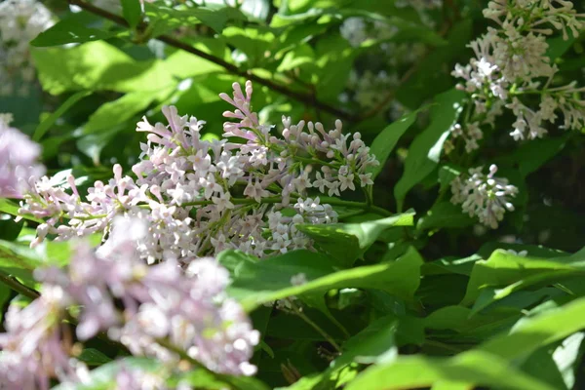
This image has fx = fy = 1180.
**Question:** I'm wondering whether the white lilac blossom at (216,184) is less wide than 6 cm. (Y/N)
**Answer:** N

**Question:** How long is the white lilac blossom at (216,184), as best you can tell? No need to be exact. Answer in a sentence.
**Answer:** From one end to the other, the white lilac blossom at (216,184) is roughly 17 cm.

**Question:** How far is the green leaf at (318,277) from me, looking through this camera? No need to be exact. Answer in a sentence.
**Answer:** Judging by eye, the green leaf at (318,277) is 49 cm from the camera.

